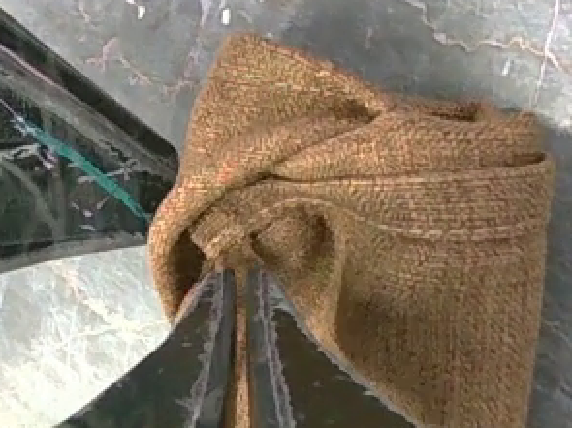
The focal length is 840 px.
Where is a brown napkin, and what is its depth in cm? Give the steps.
Position in the image: (365, 190)
Endpoints: (178, 185), (541, 290)
Size in pixels = sqrt((541 - 178)^2 + (290 - 185)^2) = 378 px
Real size ≈ 6.5 cm
Distance from the camera = focal length * real size / size in pixels = 840 * 6.5 / 378 = 14.4 cm
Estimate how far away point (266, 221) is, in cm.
14.5
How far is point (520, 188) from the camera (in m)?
0.13
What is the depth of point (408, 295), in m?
0.14
